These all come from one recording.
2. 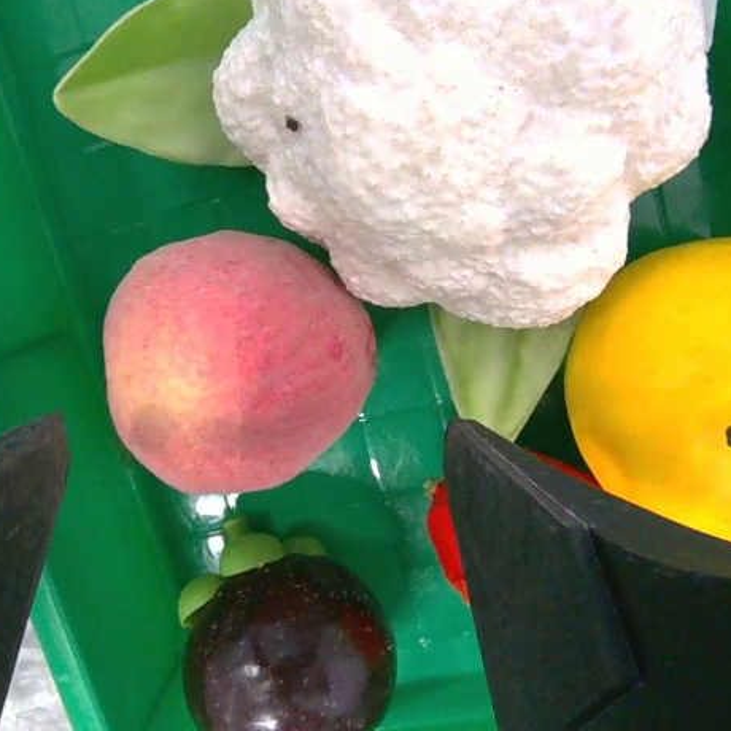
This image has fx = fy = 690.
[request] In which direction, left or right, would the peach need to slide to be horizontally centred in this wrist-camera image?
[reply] right
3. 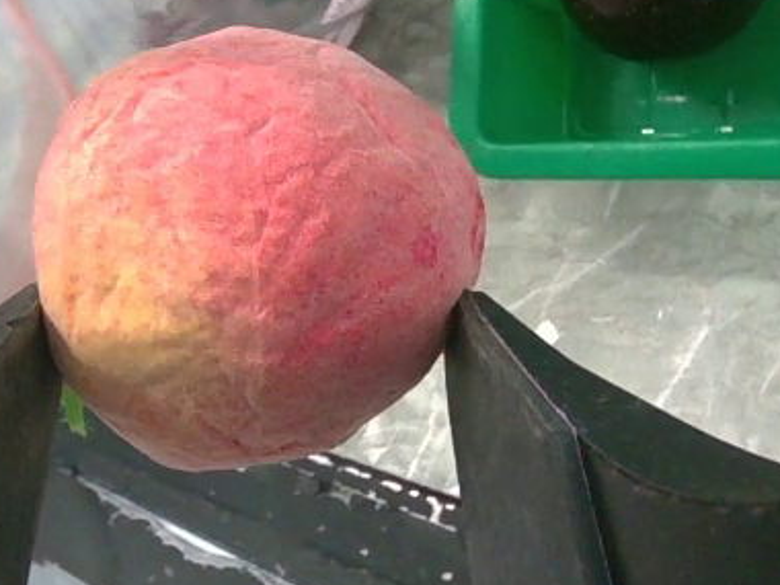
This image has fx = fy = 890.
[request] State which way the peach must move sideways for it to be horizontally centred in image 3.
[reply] right
